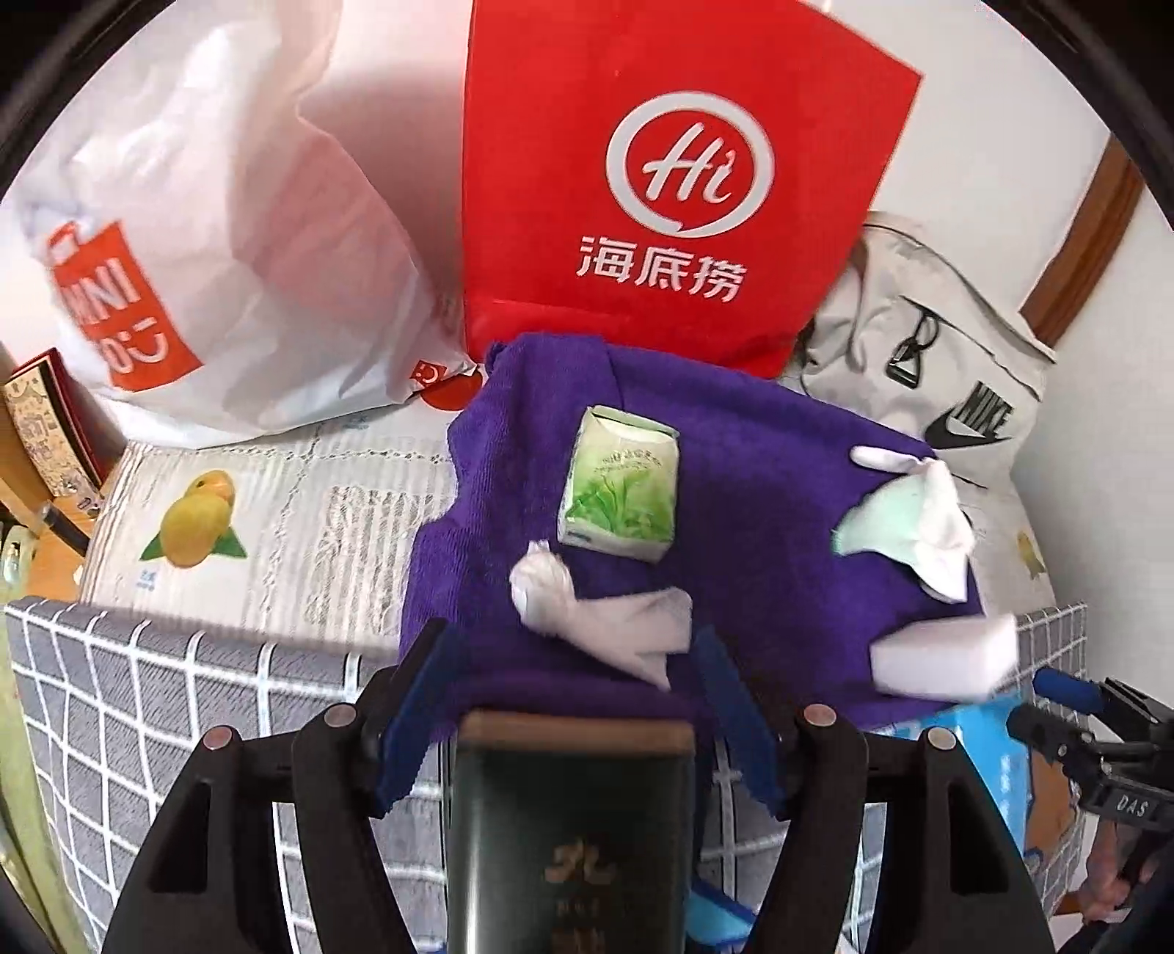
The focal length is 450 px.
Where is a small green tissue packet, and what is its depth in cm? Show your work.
Pixel: (617, 508)
Edge pixels: (569, 471), (675, 495)
Apparent size = √((675 - 569)² + (495 - 471)²) = 109 px
Real size ≈ 5.4 cm
Depth = focal length × real size / apparent size = 450 × 5.4 / 109 = 22.3 cm
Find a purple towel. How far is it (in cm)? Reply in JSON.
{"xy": [768, 475], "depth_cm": 27.4}
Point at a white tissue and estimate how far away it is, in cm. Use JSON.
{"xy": [629, 634], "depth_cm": 19.5}
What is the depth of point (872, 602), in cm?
23.5
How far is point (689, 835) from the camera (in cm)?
11.8
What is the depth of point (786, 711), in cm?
7.3
